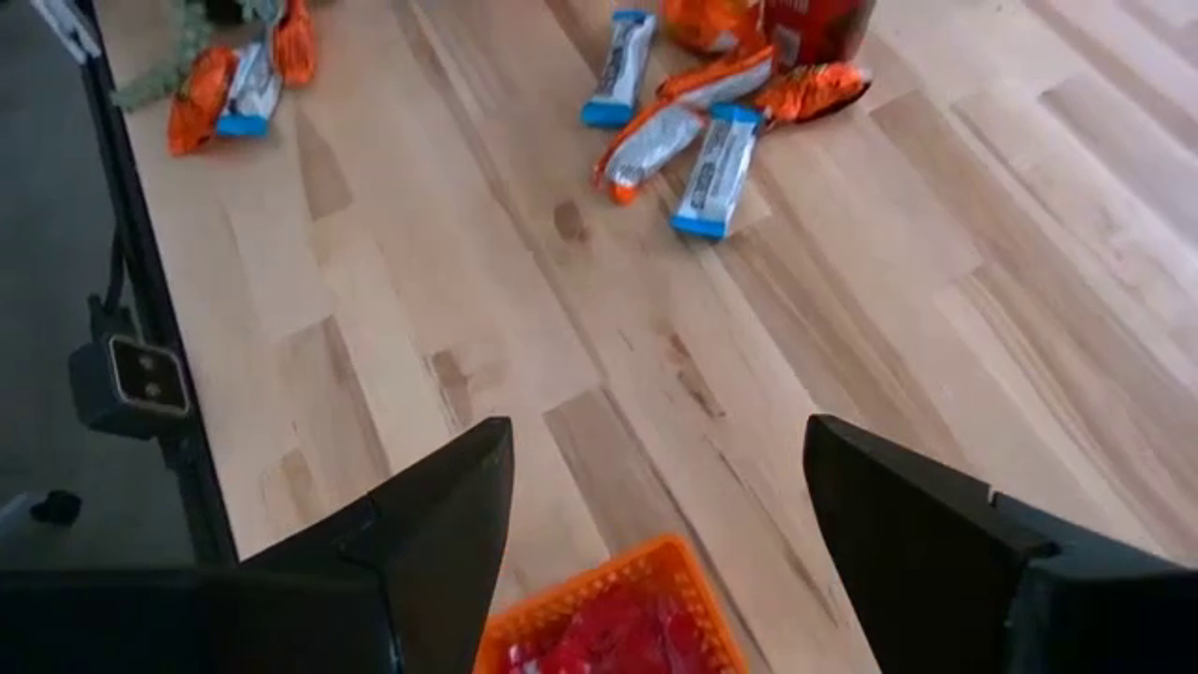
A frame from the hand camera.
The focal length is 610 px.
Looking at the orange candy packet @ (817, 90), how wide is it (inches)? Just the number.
1.2

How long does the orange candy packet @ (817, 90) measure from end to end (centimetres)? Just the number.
7.0

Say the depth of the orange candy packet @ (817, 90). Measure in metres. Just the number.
0.366

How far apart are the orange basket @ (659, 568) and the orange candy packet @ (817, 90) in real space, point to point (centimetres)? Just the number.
28.8

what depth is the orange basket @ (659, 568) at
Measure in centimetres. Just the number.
27.3

